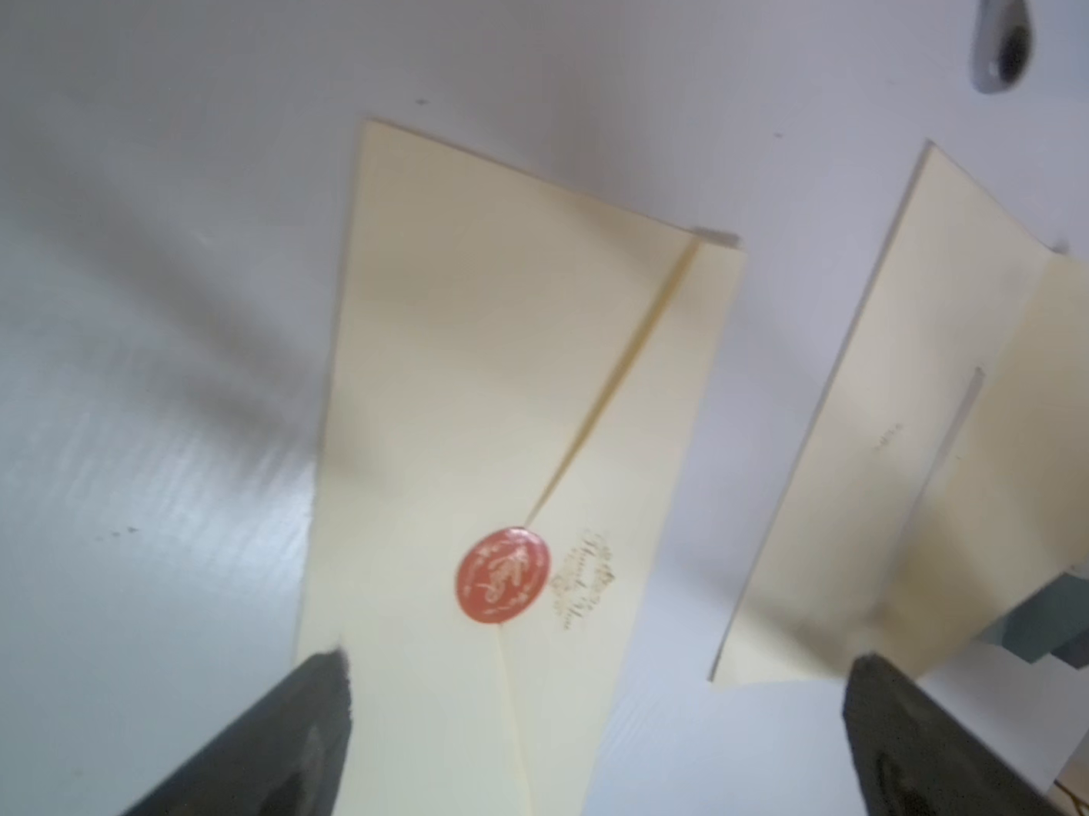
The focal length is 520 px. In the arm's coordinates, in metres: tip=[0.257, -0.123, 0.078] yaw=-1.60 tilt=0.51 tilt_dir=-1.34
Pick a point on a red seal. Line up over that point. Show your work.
Red seal: at (505, 567)
Where the gripper would land: (488, 500)
Gap right in the picture: about 0.003 m
Gap up in the picture: about -0.023 m
Picture right, in the arm's axes = (cos(yaw), sin(yaw)) = (cos(-1.60), sin(-1.60)) = (-0.029, -1.000)
Picture up, in the arm's axes = (-sin(yaw), cos(yaw)) = (1.000, -0.029)
Move = gap right * picture right + gap up * picture up = 0.003 * (-0.029, -1.000) + (-0.023) * (1.000, -0.029) = (-0.023, -0.002) m
Target = tip + move = (0.257, -0.123) + (-0.023, -0.002) = (0.234, -0.125) m
Distance to move = sqrt((-0.023)^2 + (-0.002)^2) = 0.023 m
Already lined up (within 0.02 m)? 0.023 >= 0.02, so no
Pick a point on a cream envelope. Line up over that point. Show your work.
Cream envelope: at (531, 317)
Where the gripper would land: (488, 500)
Gap right in the picture: about 0.016 m
Gap up in the picture: about 0.049 m
Picture right, in the arm's axes = (cos(yaw), sin(yaw)) = (cos(-1.60), sin(-1.60)) = (-0.029, -1.000)
Picture up, in the arm's axes = (-sin(yaw), cos(yaw)) = (1.000, -0.029)
Move = gap right * picture right + gap up * picture up = 0.016 * (-0.029, -1.000) + 0.049 * (1.000, -0.029) = (0.049, -0.017) m
Target = tip + move = (0.257, -0.123) + (0.049, -0.017) = (0.306, -0.140) m
Distance to move = sqrt(0.049^2 + (-0.017)^2) = 0.052 m
Already lined up (within 0.02 m)? 0.052 >= 0.02, so no
